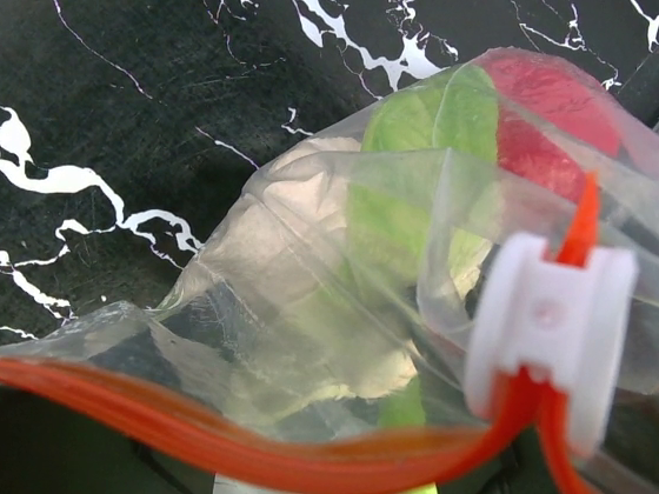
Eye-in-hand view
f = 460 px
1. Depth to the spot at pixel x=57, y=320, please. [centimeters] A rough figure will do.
approx. 20 cm
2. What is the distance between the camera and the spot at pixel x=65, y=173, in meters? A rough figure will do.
approx. 0.20 m
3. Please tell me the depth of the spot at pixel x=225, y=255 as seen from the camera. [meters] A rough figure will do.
approx. 0.20 m
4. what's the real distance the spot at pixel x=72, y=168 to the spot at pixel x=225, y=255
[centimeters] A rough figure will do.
approx. 8 cm
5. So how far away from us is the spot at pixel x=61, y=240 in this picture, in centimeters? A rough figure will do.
approx. 20 cm
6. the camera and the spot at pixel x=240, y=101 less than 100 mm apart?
no
